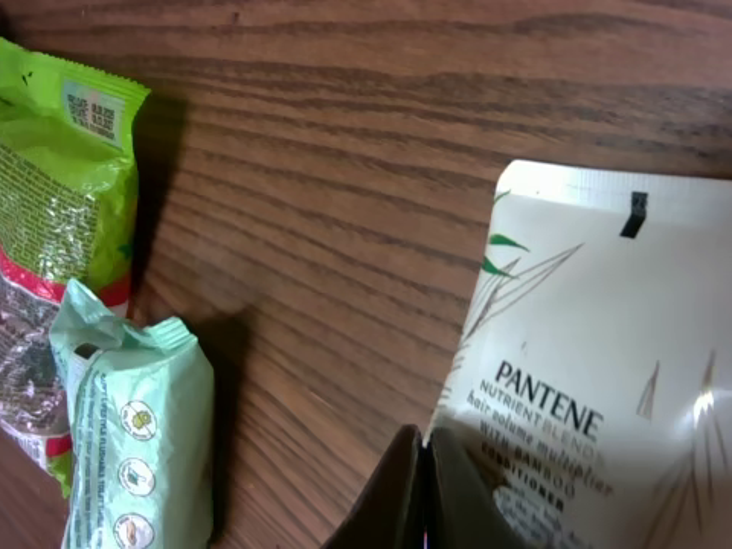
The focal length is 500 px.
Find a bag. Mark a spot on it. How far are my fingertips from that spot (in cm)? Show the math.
Where the fingertips would meet: at (424, 454), depth ≈ 9.5 cm
Bag: at (38, 159), depth ≈ 17.5 cm
Forward = object depth - fingertip depth = 17.5 - 9.5 = 8.0 cm
Right of the fingertips ≈ -13.8 cm
Down from the fingertips ≈ -7.5 cm
Straight-line distance = sqrt(forward^2 + right^2 + down^2) = sqrt(8.0^2 + (-13.8)^2 + (-7.5)^2) = 17.6 cm
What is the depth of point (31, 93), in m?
0.199
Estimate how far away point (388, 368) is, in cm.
13.7
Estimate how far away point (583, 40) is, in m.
0.103
